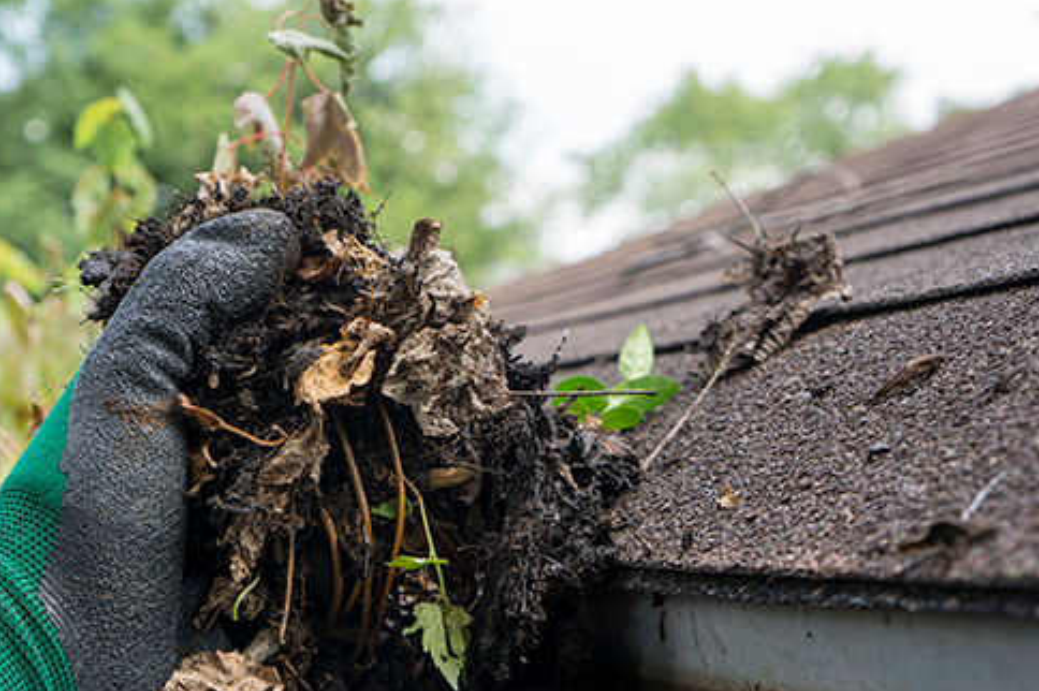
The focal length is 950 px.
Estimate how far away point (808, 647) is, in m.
0.246
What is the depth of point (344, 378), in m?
0.306
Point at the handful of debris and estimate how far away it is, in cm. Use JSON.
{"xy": [383, 473], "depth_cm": 32.4}
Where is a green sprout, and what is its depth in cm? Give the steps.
Pixel: (632, 380)
Edge pixels: (569, 413), (653, 368)
Span in pixels = sqrt((653 - 569)^2 + (413 - 368)^2) = 95 px
True span ≈ 3.8 cm
Depth = focal length * true span / span in pixels = 950 * 3.8 / 95 = 38.0 cm
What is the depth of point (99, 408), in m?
0.317
